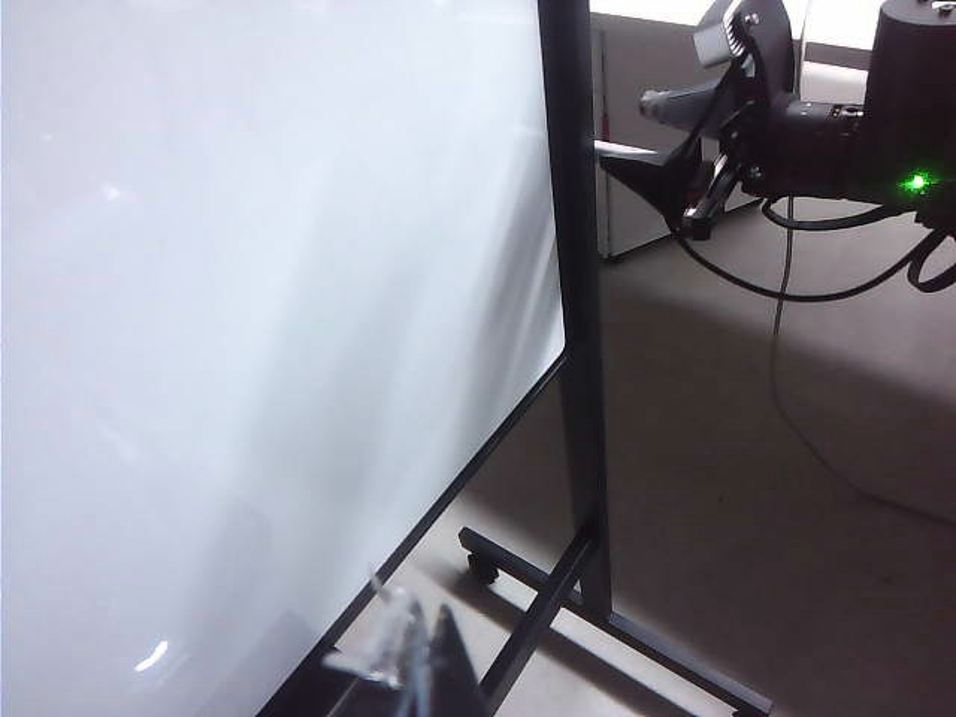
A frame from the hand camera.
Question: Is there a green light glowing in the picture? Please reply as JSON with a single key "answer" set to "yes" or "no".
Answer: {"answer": "yes"}

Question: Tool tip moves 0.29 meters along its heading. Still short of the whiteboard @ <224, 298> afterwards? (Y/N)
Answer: N

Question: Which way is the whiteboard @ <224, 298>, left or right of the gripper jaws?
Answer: Left, I think.

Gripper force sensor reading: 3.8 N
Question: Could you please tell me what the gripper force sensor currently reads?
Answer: The gripper force sensor reads 3.8 N.

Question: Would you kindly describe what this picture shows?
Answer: A large whiteboard in a dark frame stands on a wheeled base, with a black robotic arm and gripper at the upper right and a cable trailing across the floor.

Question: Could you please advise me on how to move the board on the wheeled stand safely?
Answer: Hold it by its dark frame and roll it slowly, keeping clear of the cable on the floor.

